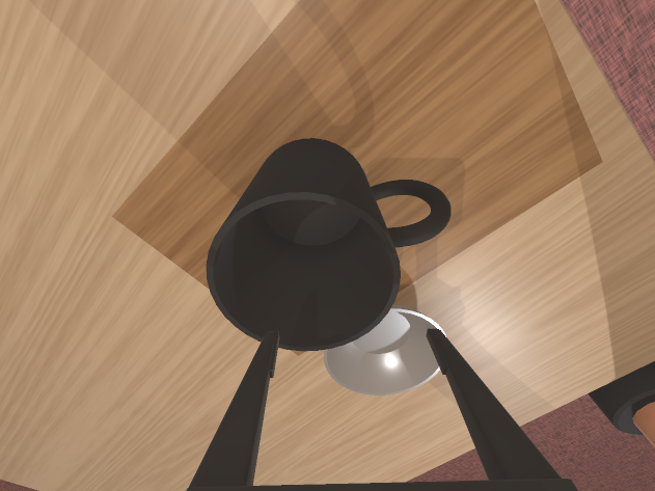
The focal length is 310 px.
What distance separates the bowl at 386,355 from the camera in inches? Answer: 12.3 inches
What's the range from the camera to the mug at 314,248 in inches? Answer: 9.6 inches
What margin of depth does pixel 591,246 have over pixel 245,312 in inches? Answer: 4.0 inches
